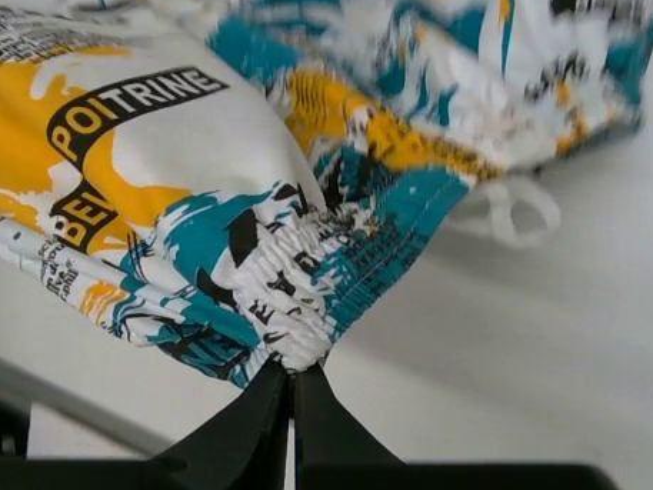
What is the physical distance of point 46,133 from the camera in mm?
167

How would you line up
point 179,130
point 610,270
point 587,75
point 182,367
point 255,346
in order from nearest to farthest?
point 255,346
point 179,130
point 587,75
point 610,270
point 182,367

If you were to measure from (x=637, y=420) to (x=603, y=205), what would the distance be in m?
0.15

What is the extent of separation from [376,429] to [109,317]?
32.7 cm

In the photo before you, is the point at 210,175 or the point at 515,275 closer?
the point at 210,175

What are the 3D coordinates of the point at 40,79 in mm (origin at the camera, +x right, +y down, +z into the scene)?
(-86, -50, 171)

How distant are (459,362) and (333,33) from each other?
0.24 meters

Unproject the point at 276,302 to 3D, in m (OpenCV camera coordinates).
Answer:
(-0.012, 0.014, 0.133)

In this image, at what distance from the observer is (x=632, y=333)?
367 mm

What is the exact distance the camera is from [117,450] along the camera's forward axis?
0.54 m

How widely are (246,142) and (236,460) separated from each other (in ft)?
0.34

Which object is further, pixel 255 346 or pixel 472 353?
pixel 472 353

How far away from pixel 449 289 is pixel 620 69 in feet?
0.57

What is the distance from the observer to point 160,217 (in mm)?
147

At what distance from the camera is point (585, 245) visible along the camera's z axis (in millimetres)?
372

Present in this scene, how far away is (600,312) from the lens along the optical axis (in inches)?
14.69

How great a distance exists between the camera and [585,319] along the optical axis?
0.38 m

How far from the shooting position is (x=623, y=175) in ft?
1.18

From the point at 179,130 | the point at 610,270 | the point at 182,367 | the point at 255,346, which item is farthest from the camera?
the point at 182,367

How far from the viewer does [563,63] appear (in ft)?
1.04

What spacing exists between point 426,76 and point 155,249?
0.781 ft

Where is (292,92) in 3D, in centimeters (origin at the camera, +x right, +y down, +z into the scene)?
(-1.5, -6.4, 24.3)
